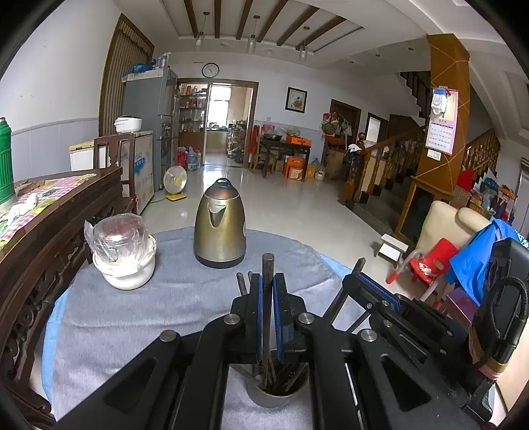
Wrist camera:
For the kettle to get to the white bowl located at (133, 281), it must be dragged across the image to the left.
the depth move for the grey cloth located at (107, 324) to reach the kettle, relative to the camera, is farther
Since the grey cloth located at (107, 324) won't move, the kettle must go to the left in the image to meet it.
